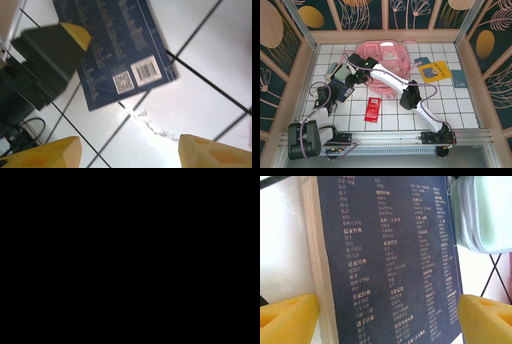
The mint-green pencil case located at (493, 211), left of the hand or right of it? Tell me briefly.

Right for the mint-green pencil case located at (493, 211).

How far does the arm still need to advance before the fingertips are even with the mint-green pencil case located at (493, 211)? Tell me briefly.

7.2 centimeters forward.

For pointing straight at the mint-green pencil case located at (493, 211), is the needed shift up or down in the camera frame? Answer in a sentence.

The answer is up.

